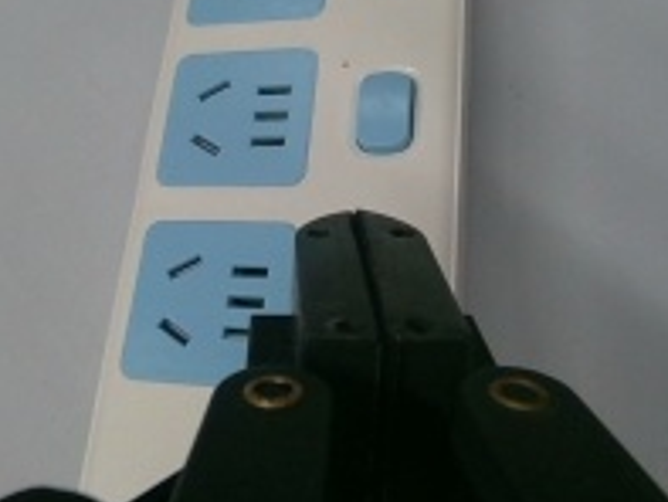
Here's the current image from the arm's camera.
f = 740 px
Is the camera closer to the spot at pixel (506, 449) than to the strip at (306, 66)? Yes.
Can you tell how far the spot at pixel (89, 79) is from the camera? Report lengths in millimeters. 211 mm.
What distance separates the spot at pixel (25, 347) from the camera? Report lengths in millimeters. 186 mm.
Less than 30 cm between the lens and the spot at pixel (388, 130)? Yes.
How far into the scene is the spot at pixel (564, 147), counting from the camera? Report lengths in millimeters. 176 mm.
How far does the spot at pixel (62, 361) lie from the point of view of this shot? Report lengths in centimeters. 18.2 cm.
